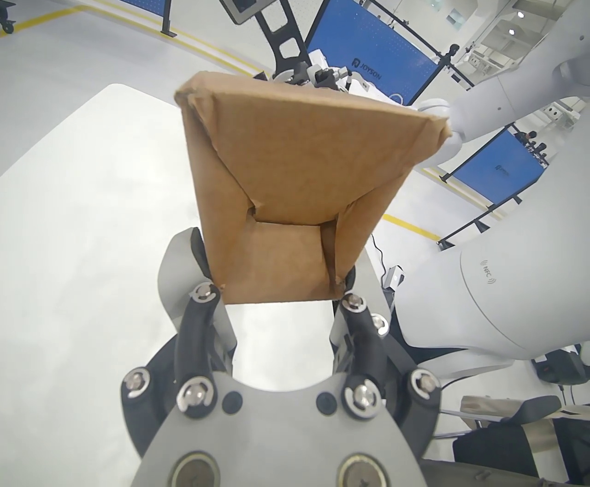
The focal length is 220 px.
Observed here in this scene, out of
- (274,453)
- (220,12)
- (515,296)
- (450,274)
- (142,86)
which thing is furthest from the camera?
(220,12)

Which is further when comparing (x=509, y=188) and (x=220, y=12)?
(x=509, y=188)

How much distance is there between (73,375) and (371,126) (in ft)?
1.155

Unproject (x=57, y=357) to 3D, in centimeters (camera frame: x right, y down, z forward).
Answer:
(-25.2, 12.3, 22.6)

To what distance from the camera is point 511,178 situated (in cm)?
334.6

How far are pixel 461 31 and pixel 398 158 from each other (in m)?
4.963

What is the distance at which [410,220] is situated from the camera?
2248 mm

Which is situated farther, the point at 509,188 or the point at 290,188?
the point at 509,188

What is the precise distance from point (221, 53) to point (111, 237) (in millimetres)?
3077

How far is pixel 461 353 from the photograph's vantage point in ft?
1.266

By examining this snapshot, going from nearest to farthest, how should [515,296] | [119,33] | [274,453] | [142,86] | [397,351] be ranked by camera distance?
[274,453]
[397,351]
[515,296]
[142,86]
[119,33]

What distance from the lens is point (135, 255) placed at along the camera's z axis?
329 mm

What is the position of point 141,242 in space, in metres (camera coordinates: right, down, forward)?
(-0.223, -0.008, 0.345)

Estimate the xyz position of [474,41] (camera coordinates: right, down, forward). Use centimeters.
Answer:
(292.9, -312.1, 294.1)

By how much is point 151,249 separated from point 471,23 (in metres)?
5.139

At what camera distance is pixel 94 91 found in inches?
51.88

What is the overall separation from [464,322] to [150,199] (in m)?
0.583

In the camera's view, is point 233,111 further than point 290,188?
No

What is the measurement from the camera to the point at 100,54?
5.125ft

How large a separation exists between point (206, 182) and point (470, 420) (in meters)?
1.269

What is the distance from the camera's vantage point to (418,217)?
2.357 metres

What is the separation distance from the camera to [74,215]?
0.317 m

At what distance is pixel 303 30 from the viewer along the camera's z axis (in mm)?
2190
